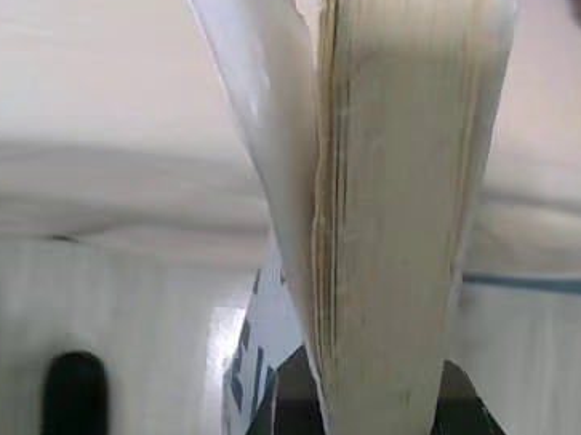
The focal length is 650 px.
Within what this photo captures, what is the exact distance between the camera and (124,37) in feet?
0.868

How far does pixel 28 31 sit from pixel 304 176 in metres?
0.233

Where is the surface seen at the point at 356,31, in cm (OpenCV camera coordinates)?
(0.7, -1.8, 6.6)

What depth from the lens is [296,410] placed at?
72 mm

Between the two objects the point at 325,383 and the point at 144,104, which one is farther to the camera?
the point at 144,104

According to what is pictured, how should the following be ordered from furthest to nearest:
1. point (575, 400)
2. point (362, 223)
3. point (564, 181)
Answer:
point (575, 400) → point (564, 181) → point (362, 223)

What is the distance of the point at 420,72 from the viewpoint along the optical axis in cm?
6.6

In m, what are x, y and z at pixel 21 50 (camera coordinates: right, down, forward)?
(-0.107, -0.066, 0.268)

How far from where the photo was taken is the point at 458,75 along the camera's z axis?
0.216 ft

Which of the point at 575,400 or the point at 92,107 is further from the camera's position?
the point at 575,400

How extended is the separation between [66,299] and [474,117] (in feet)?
2.193

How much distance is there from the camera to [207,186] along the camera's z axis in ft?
0.861

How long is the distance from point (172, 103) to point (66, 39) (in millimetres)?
50

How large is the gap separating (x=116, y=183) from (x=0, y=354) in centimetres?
49.8

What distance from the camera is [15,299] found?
69.0cm

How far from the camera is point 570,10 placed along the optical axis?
249 mm

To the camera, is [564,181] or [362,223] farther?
[564,181]

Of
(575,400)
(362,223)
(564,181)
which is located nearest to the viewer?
(362,223)

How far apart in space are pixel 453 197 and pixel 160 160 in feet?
0.684

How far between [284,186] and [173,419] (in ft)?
2.039

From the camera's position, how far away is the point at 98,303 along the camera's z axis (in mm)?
671

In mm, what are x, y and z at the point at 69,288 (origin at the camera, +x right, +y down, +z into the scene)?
(-230, 75, 679)

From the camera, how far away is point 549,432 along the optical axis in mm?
635
